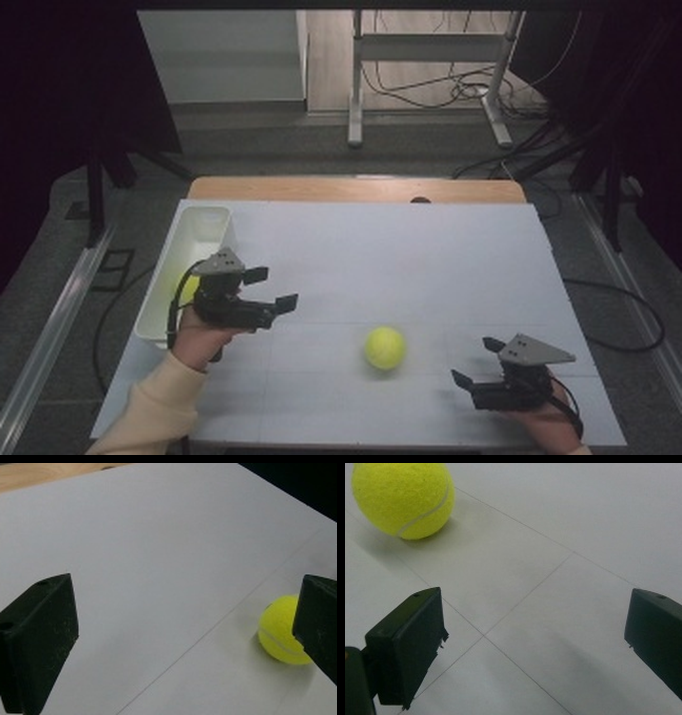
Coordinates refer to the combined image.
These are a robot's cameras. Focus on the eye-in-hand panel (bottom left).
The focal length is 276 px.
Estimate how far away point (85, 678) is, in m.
0.219
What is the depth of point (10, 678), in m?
0.069
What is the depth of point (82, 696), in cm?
21.0
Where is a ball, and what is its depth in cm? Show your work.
Position in the image: (279, 634)
Edge pixels: (275, 601), (288, 663)
Size in the image = sqrt((288 - 275)^2 + (663 - 601)^2) = 63 px
Real size ≈ 5.8 cm
Distance from the camera = focal length * real size / size in the image = 276 * 5.8 / 63 = 25.4 cm
